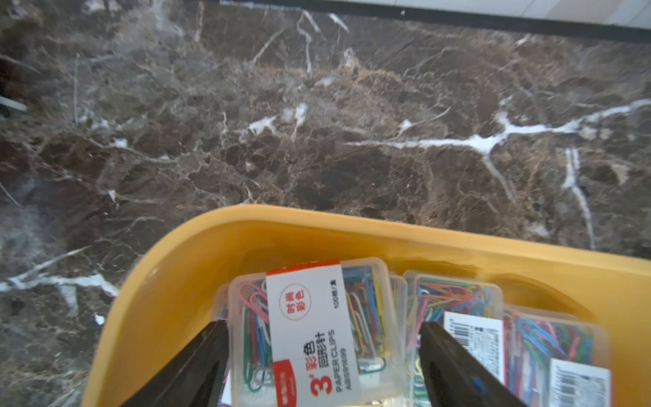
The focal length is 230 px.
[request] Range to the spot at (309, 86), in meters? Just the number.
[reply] 0.169
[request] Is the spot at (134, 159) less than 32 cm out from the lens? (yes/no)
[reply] Yes
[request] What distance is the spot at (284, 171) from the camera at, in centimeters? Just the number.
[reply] 15.7
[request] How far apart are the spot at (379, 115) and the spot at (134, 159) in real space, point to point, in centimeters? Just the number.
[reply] 17.2
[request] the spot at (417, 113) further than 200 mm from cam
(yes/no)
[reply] No
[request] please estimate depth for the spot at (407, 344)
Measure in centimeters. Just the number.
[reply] 11.7
